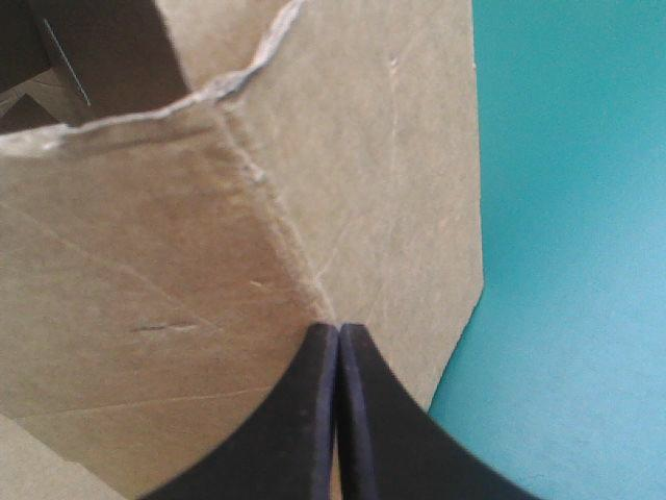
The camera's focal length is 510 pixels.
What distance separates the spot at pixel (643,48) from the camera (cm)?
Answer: 28.7 cm
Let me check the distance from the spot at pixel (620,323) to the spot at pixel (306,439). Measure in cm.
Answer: 19.5 cm
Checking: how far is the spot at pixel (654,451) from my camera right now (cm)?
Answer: 19.6 cm
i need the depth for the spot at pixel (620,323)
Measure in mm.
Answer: 221 mm
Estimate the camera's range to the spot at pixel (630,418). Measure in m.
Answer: 0.204 m
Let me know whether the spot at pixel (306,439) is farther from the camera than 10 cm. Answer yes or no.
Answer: no
